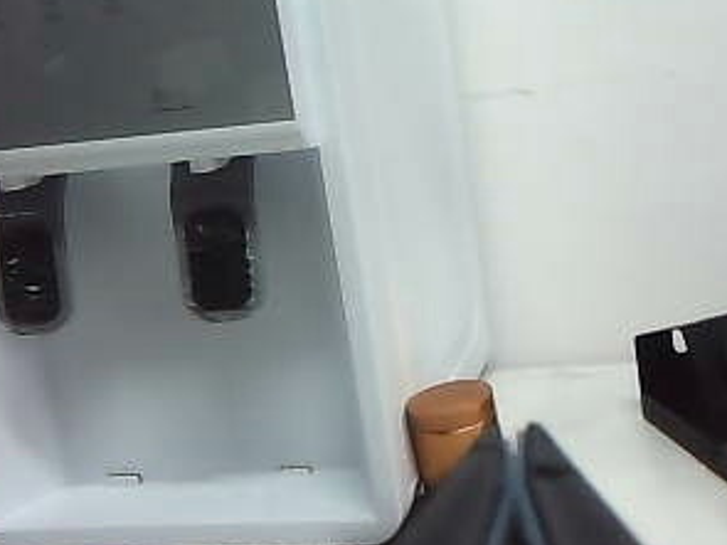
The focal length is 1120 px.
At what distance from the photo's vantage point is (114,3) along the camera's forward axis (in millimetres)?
520

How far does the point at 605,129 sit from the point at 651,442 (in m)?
0.212

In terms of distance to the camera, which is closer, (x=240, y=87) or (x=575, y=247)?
(x=240, y=87)

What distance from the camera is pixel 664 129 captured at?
0.724m

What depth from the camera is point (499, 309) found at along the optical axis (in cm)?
78.6

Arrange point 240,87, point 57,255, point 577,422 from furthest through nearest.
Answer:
1. point 577,422
2. point 57,255
3. point 240,87

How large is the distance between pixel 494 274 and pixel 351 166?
26.6cm

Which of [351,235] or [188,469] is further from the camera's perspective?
[188,469]

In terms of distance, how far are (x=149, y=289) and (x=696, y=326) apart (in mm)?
299

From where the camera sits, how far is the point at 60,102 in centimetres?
54.3

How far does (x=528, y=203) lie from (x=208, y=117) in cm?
30.0

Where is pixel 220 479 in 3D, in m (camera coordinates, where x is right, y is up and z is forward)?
(-0.078, -0.114, 0.656)

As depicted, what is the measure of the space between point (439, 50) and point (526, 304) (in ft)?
0.636

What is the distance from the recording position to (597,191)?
0.747 m

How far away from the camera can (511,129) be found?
2.453 feet

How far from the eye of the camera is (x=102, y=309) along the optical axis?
64.4 centimetres

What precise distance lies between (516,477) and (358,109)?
47.1 cm

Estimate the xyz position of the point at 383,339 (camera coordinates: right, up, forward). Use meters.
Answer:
(0.010, -0.033, 0.567)

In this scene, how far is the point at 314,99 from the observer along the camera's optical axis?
51.6cm

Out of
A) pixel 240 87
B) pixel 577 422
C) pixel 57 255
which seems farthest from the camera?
pixel 577 422

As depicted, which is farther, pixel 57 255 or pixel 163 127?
pixel 57 255

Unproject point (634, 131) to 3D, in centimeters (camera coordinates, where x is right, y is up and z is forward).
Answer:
(18.0, 9.3, 72.9)

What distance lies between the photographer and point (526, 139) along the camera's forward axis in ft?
2.451
